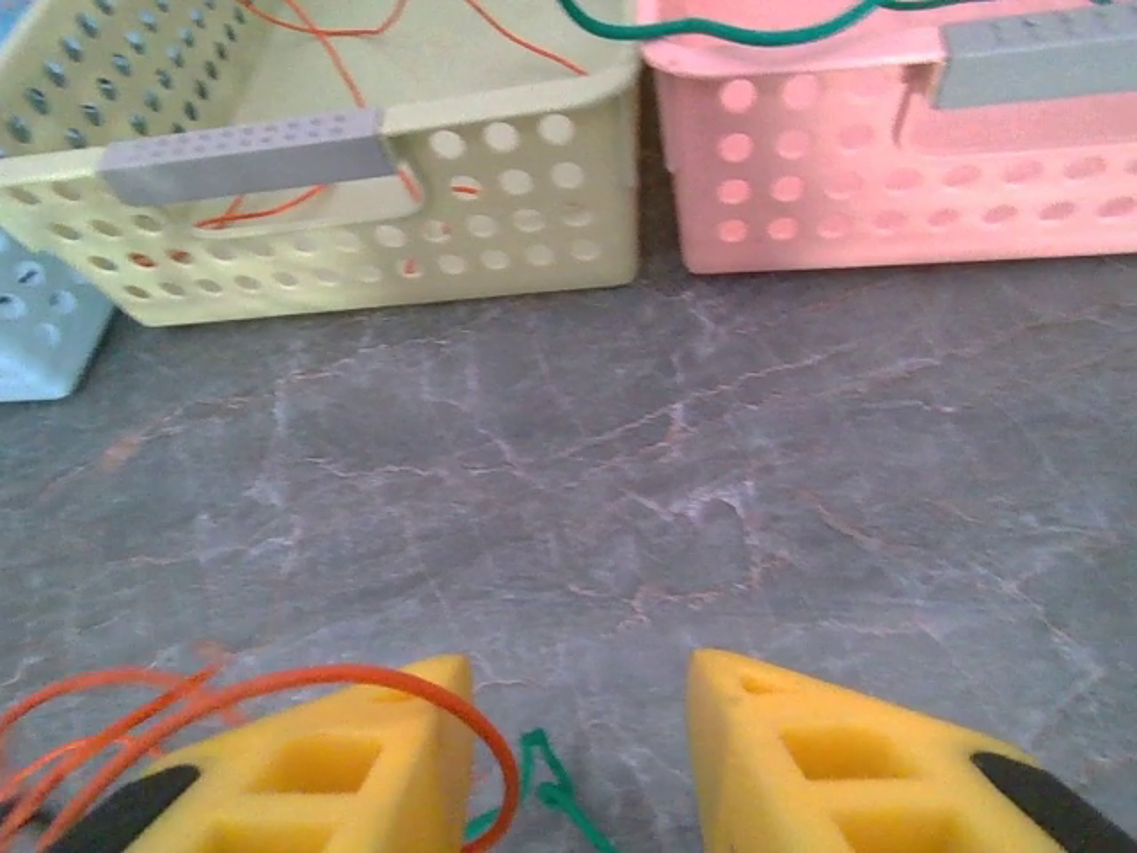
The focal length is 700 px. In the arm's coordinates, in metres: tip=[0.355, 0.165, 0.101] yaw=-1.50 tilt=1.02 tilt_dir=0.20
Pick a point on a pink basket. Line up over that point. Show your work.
Pink basket: at (814, 159)
Where the gripper would land: (652, 755)
Gap right in the picture ≈ 0.057 m
Gap up in the picture ≈ 0.132 m
Picture right, in the arm's axes = (cos(yaw), sin(yaw)) = (cos(-1.50), sin(-1.50)) = (0.071, -0.997)
Picture up, in the arm's axes = (-sin(yaw), cos(yaw)) = (0.997, 0.071)
Move = gap right × picture right + gap up × picture up = 0.057 × (0.071, -0.997) + 0.132 × (0.997, 0.071) = (0.136, -0.047) m
Target = tip + move = (0.355, 0.165) + (0.136, -0.047) = (0.491, 0.118) m
Distance to move = √(0.136² + (-0.047)²) = 0.144 m
Lined up to begin with (within 0.02 m)? 0.144 ≥ 0.02, so no
